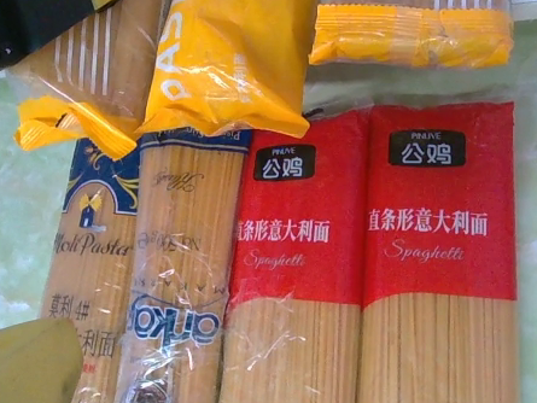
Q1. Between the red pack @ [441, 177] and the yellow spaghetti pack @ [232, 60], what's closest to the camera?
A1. yellow spaghetti pack

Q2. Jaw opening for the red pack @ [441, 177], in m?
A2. 0.074

